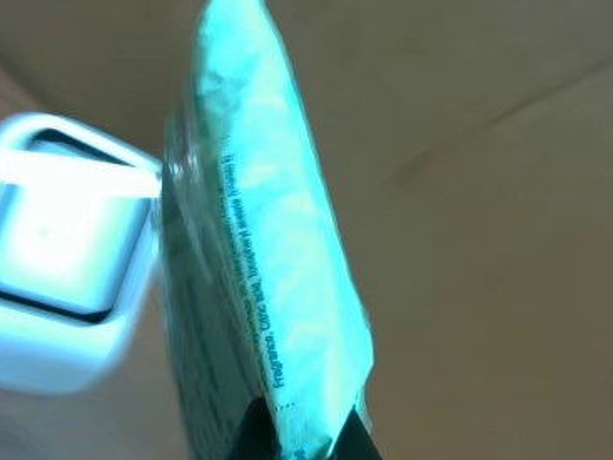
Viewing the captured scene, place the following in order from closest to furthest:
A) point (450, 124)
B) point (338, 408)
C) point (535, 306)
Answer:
point (338, 408)
point (450, 124)
point (535, 306)

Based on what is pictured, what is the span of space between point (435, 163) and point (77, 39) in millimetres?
228

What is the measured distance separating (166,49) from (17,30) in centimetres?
11.4

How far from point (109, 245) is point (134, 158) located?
1.84 inches

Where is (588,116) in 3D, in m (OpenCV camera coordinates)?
(0.126, -0.051, 0.238)

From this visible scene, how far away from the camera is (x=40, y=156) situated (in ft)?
0.842

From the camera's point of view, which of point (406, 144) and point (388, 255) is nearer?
point (406, 144)

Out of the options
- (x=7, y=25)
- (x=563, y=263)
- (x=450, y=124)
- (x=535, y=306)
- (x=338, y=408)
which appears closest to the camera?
(x=338, y=408)

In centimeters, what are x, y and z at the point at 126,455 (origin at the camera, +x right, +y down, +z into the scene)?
(-10.4, 13.0, 31.4)

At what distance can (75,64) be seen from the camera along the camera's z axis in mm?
345

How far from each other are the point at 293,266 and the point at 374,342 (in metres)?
0.318

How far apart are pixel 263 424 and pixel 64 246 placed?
21.2cm

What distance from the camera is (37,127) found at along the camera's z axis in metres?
0.257

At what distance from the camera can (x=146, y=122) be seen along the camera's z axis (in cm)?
35.0

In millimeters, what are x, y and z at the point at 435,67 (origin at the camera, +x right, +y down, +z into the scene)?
(60, -76, 253)

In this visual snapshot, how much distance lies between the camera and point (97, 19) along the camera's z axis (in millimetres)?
316

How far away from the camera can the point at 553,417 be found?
1.198 feet

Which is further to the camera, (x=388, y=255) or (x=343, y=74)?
(x=388, y=255)

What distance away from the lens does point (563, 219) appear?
10.73 inches

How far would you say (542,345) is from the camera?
0.329 m

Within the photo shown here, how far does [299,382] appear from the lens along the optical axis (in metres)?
0.080

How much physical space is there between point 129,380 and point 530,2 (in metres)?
0.294

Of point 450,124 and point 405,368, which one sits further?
point 405,368
